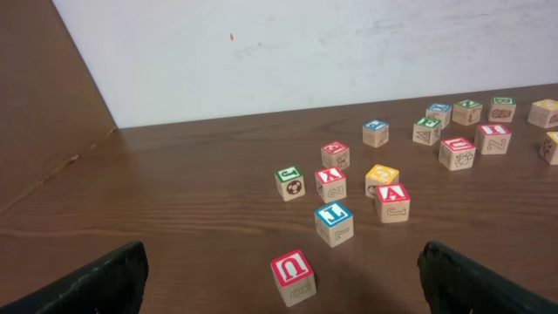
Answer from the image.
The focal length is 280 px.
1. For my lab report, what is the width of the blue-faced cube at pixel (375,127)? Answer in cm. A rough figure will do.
4 cm or so.
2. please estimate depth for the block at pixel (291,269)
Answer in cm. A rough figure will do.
It's about 25 cm away.
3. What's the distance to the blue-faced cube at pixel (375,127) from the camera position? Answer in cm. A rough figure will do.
44 cm.
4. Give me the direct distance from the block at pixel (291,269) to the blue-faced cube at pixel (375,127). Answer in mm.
Close to 273 mm.
